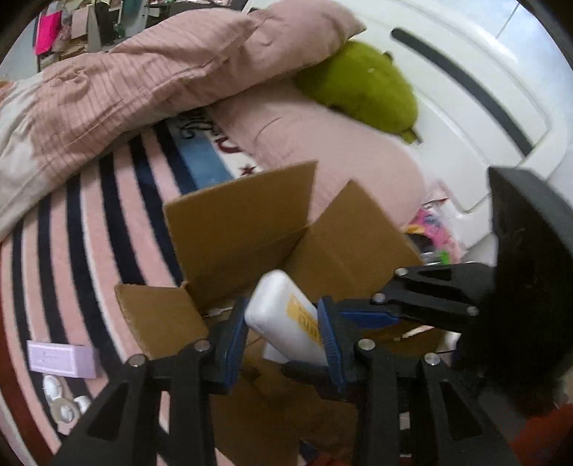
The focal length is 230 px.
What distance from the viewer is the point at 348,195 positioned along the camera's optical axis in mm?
189

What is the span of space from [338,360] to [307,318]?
39 millimetres

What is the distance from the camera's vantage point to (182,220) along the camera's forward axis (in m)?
0.126

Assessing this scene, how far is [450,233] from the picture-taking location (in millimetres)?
504

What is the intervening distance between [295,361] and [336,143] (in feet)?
1.278

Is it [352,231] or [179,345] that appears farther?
[352,231]

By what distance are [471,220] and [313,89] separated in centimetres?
55.1

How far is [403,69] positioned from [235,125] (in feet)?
1.707

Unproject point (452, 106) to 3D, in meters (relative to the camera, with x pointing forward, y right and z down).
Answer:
(0.413, 0.447, -0.348)

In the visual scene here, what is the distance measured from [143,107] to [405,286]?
0.394 metres

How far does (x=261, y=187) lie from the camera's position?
6.23 inches

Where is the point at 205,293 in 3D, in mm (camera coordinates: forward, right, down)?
(198, -76, 57)

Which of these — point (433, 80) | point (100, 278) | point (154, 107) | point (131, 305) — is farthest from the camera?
point (433, 80)

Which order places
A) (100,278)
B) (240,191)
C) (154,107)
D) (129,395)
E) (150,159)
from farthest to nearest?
1. (150,159)
2. (154,107)
3. (100,278)
4. (240,191)
5. (129,395)

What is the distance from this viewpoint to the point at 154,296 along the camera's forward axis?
113mm

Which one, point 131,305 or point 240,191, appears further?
point 240,191

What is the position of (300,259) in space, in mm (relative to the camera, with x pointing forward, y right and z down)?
(255, 16, 30)

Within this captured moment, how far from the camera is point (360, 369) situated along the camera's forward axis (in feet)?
0.214

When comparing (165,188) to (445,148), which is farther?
(445,148)

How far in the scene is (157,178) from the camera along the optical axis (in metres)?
0.322

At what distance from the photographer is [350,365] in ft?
0.220

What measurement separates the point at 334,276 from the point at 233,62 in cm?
39.7
